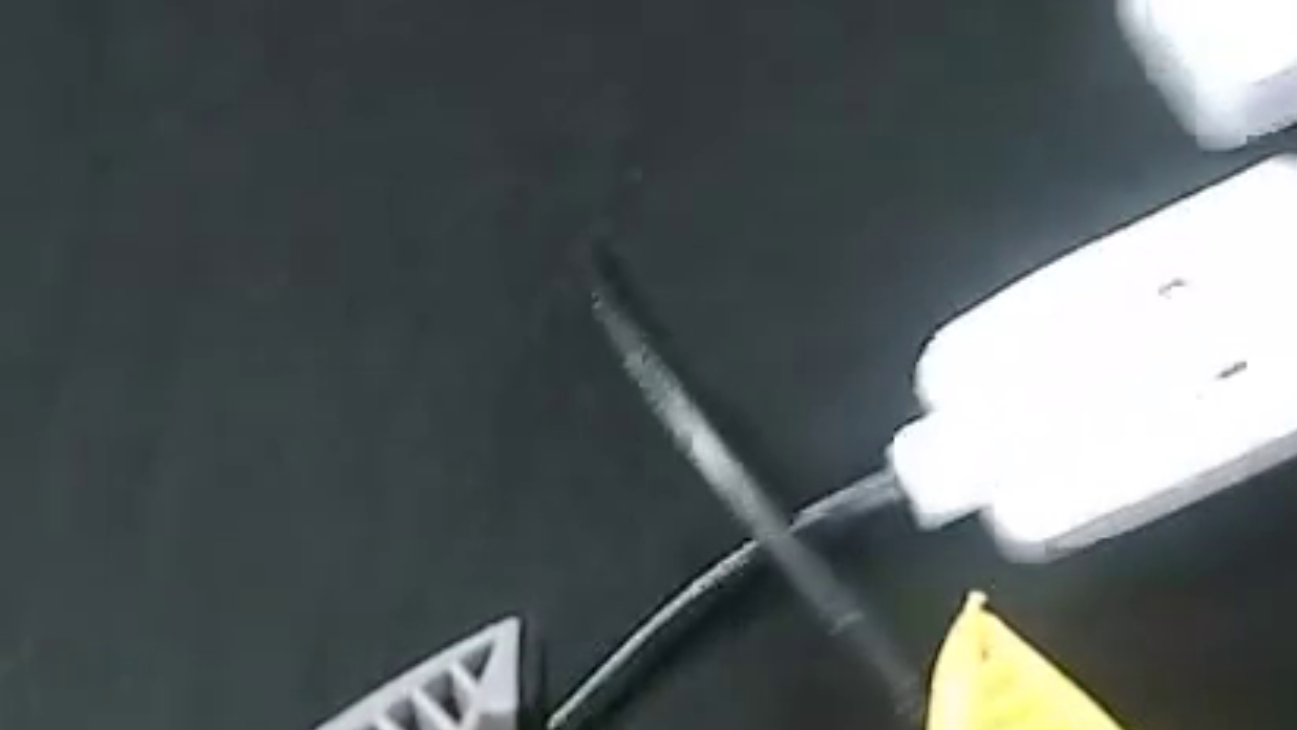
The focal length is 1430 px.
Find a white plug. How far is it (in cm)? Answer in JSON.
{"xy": [1219, 335], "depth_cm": 16.1}
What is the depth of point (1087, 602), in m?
0.173
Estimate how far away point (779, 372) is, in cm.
19.0
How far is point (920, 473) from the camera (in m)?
0.168
